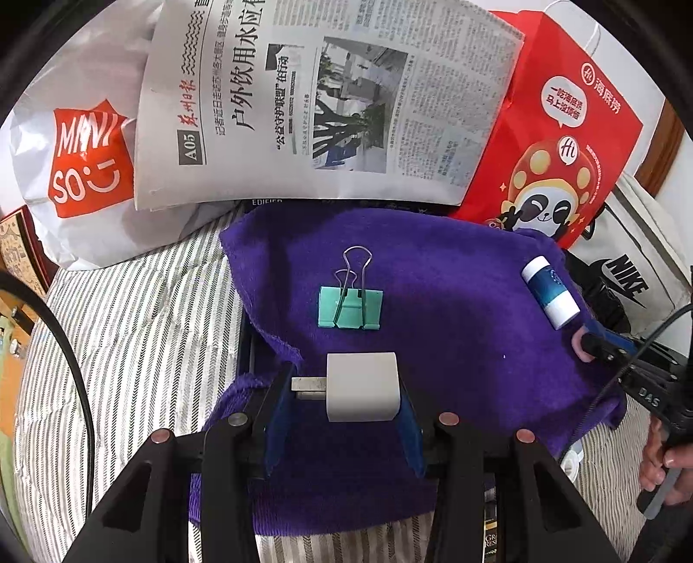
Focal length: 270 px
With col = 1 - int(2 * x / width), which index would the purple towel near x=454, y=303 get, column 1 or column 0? column 0
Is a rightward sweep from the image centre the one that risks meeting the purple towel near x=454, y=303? yes
